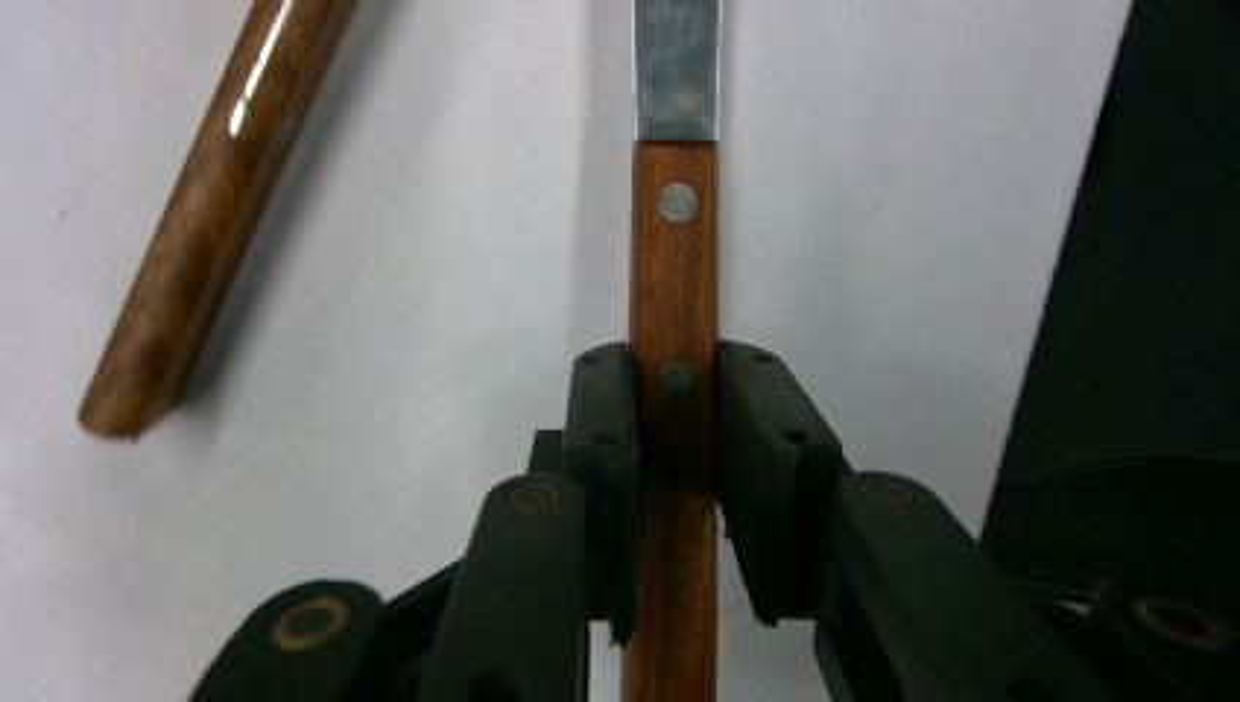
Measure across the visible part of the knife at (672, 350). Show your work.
Physical size: about 1.2 cm
Edges: (629, 350), (714, 351)
Size in pixels = sqrt((714 - 629)^2 + (351 - 350)^2) = 85 px
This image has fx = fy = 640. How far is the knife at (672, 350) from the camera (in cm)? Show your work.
Depth = focal length * physical size / size in pixels = 640 * 1.2 / 85 = 9.0 cm
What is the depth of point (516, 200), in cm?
11.6
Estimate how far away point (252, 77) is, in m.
0.10
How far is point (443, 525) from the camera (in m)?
0.13
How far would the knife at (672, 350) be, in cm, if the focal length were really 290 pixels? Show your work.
Depth = focal length * physical size / size in pixels = 290 * 1.2 / 85 = 4.1 cm
